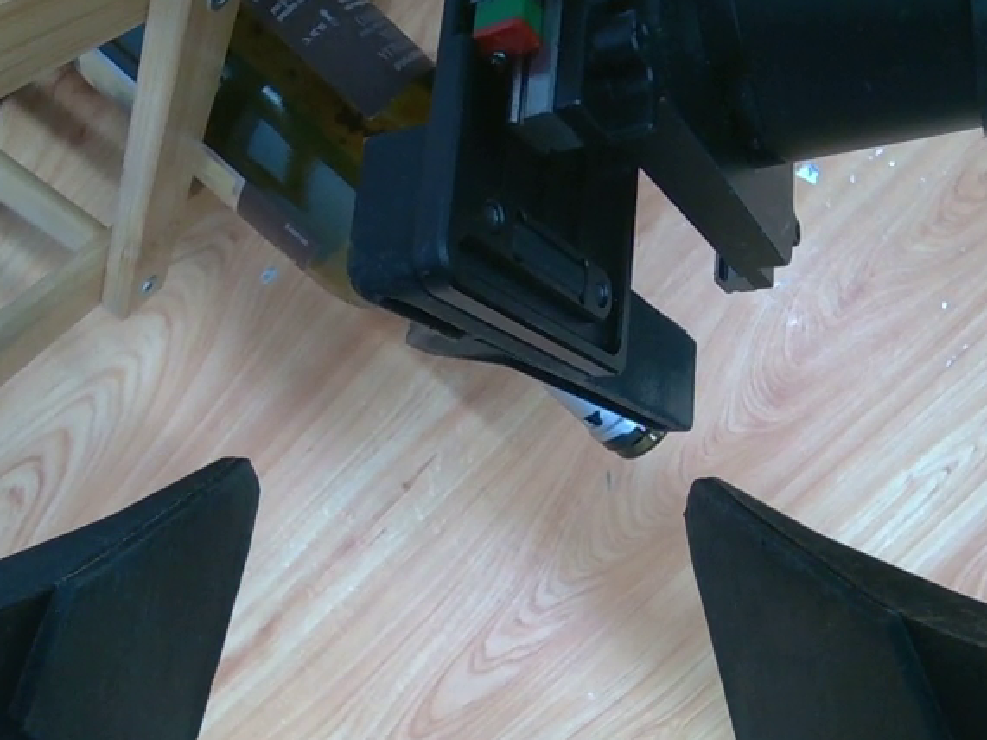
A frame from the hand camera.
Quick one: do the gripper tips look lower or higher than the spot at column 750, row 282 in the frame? lower
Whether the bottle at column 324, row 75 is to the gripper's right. no
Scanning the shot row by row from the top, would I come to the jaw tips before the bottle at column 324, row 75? no
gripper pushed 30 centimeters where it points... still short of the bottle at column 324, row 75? no
